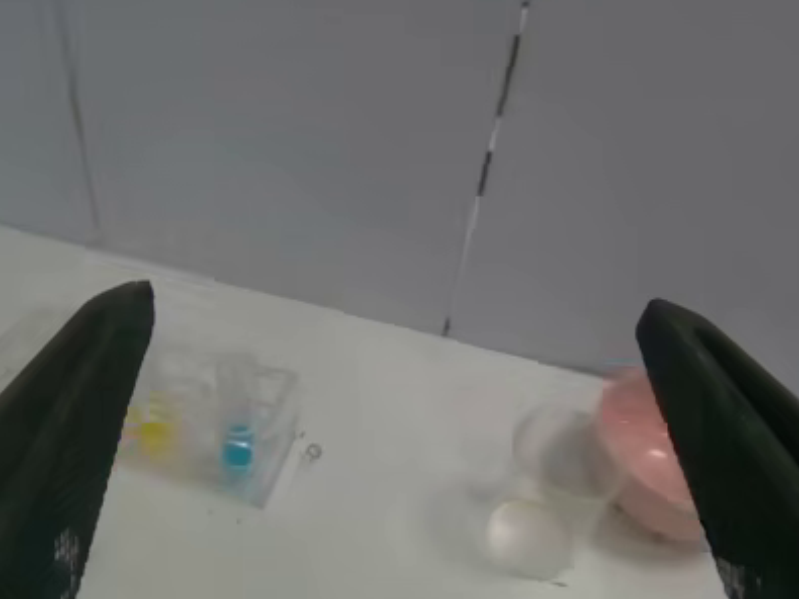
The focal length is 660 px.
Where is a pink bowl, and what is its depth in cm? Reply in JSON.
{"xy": [656, 502], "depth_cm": 46.7}
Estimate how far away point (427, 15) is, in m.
0.49
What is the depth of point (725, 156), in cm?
49.8
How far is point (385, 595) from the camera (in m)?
0.47
